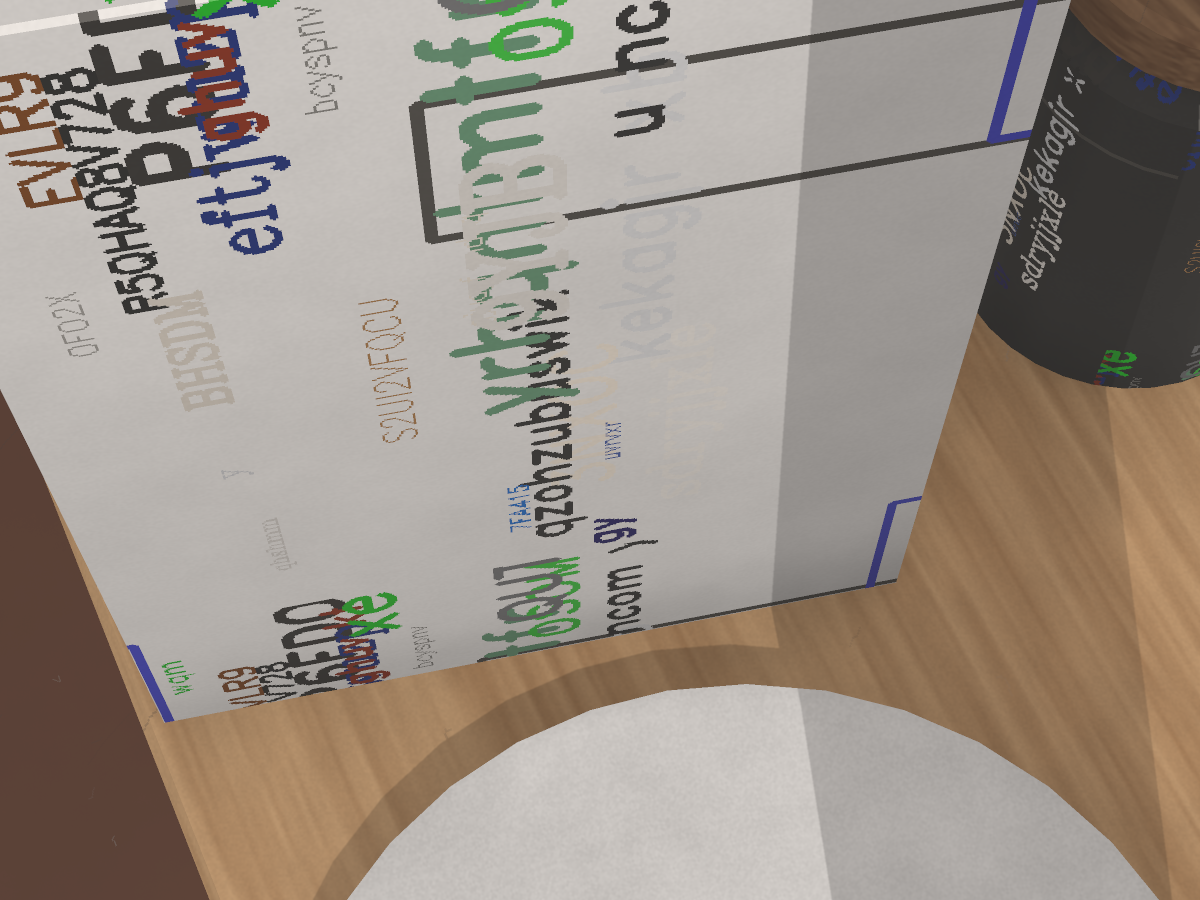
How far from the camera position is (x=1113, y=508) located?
48.8 cm

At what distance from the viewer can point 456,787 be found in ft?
1.45

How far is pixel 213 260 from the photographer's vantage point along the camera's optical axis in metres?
0.32

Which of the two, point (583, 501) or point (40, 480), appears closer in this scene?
point (583, 501)

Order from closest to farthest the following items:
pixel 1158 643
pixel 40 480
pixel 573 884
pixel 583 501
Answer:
pixel 583 501
pixel 573 884
pixel 1158 643
pixel 40 480

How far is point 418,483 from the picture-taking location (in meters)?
0.39

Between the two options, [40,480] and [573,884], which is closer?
[573,884]

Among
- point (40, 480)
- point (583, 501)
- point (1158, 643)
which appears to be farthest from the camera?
point (40, 480)

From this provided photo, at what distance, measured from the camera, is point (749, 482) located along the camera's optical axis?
0.42m

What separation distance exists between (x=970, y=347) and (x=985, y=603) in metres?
0.06

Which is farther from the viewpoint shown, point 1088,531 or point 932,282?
point 1088,531

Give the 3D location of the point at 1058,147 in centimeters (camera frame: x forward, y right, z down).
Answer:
(43.4, 8.5, -5.6)

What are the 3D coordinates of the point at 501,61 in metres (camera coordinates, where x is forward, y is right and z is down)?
(0.291, -0.012, -0.048)

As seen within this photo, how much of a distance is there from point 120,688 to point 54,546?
85 mm

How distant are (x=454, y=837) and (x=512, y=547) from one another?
0.190ft

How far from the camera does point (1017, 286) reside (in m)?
0.48

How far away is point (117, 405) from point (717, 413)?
0.10m

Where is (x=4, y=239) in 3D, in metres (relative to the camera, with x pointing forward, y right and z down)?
(0.303, -0.077, -0.027)

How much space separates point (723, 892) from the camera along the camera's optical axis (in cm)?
44.7

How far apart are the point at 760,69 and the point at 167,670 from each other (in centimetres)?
19.5

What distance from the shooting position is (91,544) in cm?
38.8

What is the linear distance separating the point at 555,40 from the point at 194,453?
11.0 centimetres

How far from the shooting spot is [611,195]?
324 millimetres
